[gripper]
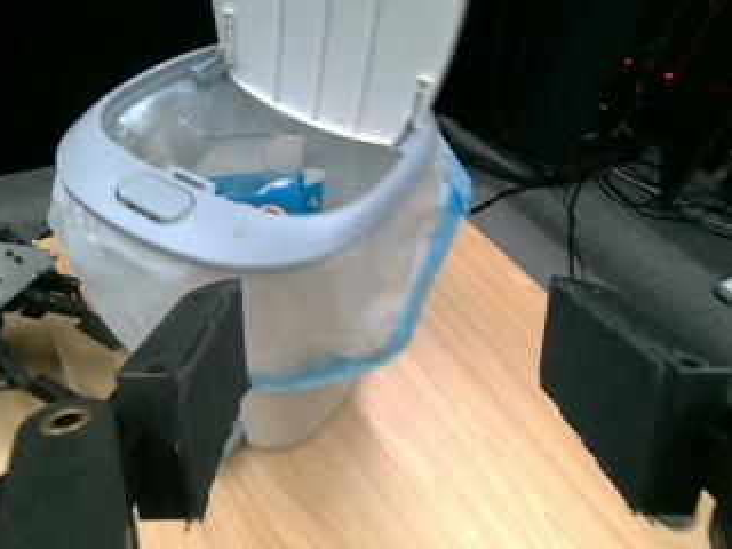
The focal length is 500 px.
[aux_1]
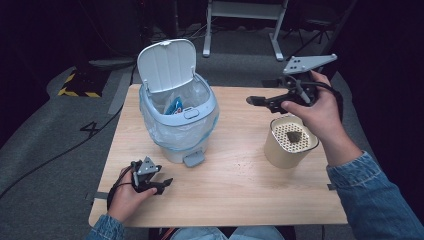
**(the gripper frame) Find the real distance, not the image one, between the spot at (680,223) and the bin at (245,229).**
Around 76.2 inches.

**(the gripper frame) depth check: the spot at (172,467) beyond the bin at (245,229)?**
No.

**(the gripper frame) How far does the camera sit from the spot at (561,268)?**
Around 61.2 inches.

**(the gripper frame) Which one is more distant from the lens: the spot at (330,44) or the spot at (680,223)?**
The spot at (680,223).

